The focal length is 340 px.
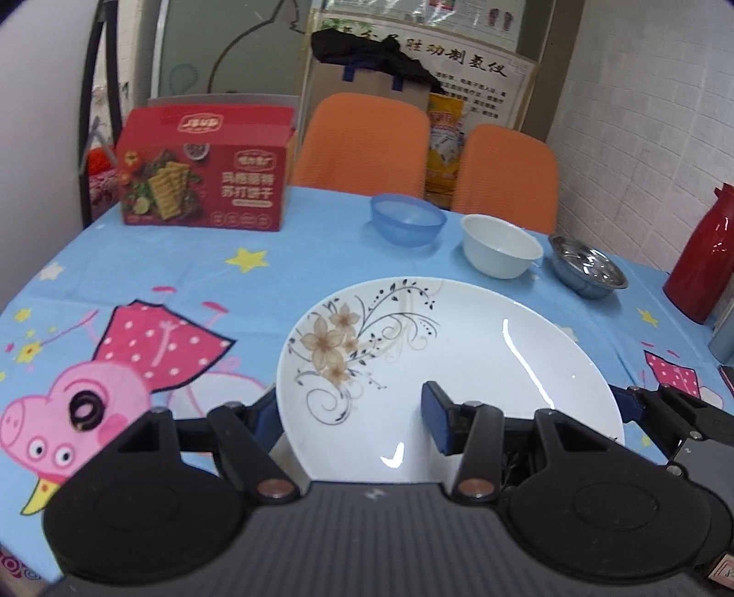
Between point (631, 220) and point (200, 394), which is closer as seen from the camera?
point (200, 394)

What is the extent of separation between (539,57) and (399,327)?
5.009 ft

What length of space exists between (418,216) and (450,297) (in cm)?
28.3

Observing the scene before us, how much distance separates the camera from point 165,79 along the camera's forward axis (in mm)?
1095

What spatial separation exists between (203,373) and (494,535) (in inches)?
9.22

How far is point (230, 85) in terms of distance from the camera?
1171 millimetres

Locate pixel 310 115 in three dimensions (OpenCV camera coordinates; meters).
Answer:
(-0.253, -0.702, 1.108)

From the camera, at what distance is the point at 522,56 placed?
105.4 centimetres

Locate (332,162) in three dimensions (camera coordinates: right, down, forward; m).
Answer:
(-0.132, -0.406, 0.906)

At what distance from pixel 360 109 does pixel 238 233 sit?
67.3 cm

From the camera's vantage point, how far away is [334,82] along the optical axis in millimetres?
1018

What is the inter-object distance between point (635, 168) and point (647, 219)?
0.181m

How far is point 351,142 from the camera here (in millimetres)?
887

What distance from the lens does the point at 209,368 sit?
231mm

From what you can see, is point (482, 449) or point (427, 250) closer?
point (482, 449)

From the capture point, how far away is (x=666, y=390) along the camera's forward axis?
0.141 metres

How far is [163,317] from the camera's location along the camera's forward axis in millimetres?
254

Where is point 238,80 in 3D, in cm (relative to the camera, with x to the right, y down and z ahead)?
(-61.2, -97.9, 115.9)

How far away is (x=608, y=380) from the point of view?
1.004 ft

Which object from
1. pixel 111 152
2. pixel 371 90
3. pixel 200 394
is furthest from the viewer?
pixel 371 90

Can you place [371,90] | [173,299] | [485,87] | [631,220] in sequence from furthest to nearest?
[485,87] > [371,90] > [631,220] > [173,299]

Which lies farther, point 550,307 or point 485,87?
point 485,87

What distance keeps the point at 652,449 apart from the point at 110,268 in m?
0.598
